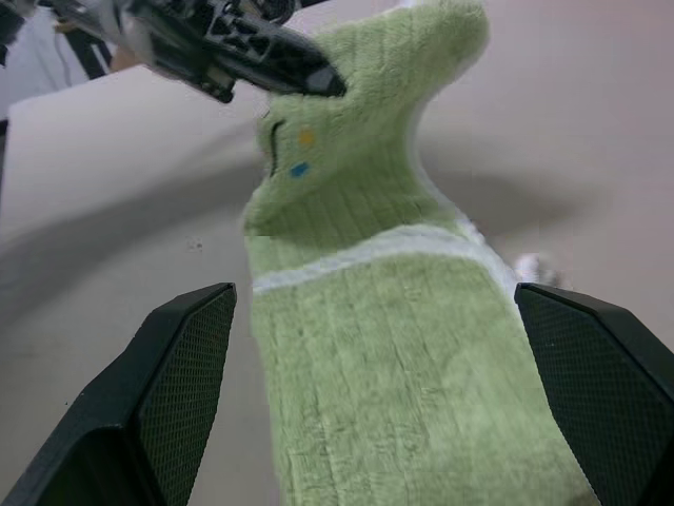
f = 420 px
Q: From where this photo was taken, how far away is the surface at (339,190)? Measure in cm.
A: About 24.8 cm.
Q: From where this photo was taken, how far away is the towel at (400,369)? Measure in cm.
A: About 16.6 cm.
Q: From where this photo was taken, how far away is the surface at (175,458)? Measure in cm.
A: About 6.6 cm.
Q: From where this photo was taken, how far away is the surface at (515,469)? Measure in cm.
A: About 13.3 cm.
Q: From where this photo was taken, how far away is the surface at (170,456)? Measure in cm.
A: About 6.4 cm.
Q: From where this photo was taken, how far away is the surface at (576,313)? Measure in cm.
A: About 7.7 cm.
